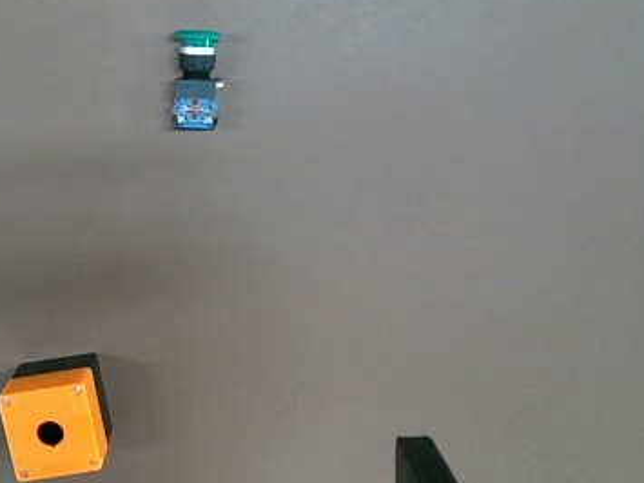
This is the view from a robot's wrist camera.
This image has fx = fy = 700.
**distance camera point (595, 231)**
65.1 centimeters

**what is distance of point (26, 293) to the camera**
59.0 centimeters

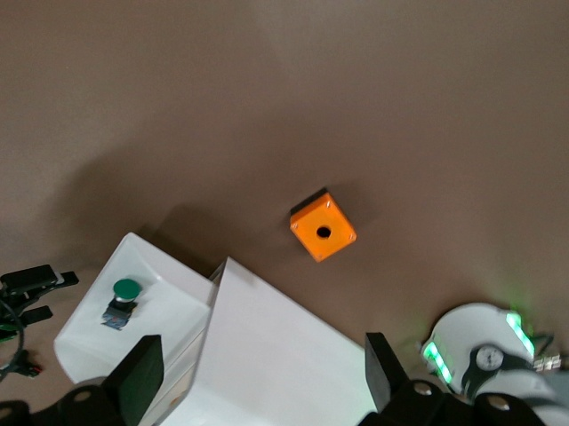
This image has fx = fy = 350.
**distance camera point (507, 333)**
59.2 centimeters

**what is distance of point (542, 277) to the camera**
62.7 centimeters

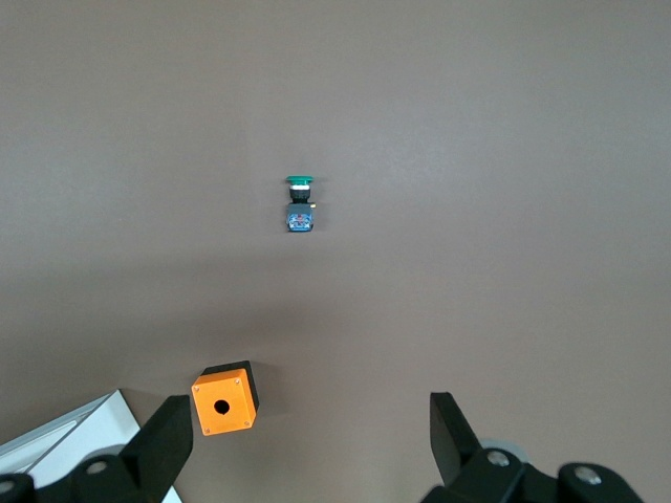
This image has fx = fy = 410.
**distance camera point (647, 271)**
61.5 centimeters

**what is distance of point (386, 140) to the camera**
58.8 centimeters

